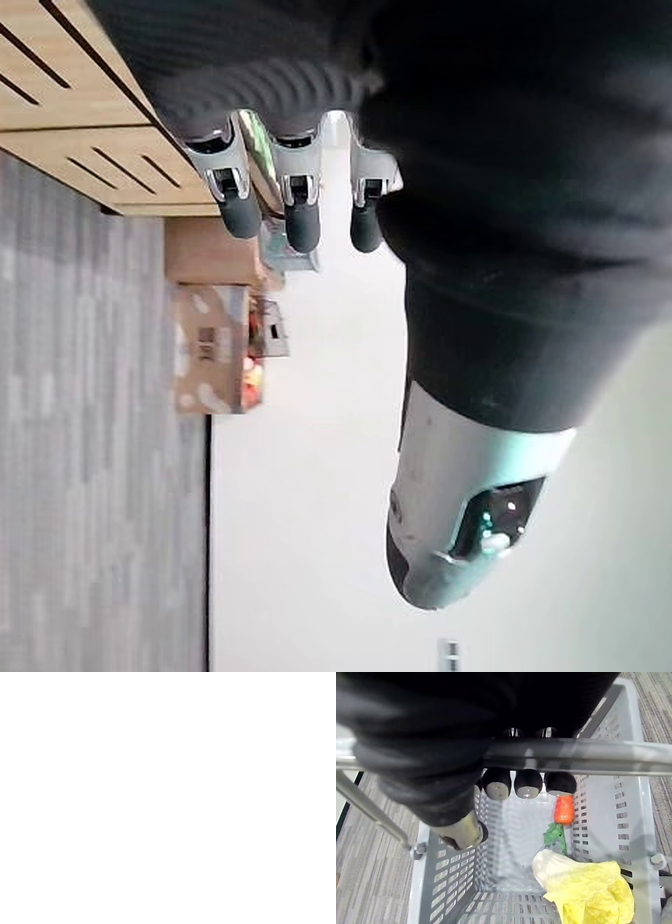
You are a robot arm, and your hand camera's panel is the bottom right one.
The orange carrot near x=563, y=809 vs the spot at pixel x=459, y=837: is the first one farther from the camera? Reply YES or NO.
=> YES.
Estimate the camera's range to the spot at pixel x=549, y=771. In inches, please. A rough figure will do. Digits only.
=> 3
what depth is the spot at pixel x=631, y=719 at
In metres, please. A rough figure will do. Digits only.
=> 0.20
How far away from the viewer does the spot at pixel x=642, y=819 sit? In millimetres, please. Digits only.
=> 179
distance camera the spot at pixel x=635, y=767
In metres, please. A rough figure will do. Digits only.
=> 0.07
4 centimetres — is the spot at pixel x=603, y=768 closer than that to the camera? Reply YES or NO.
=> NO.
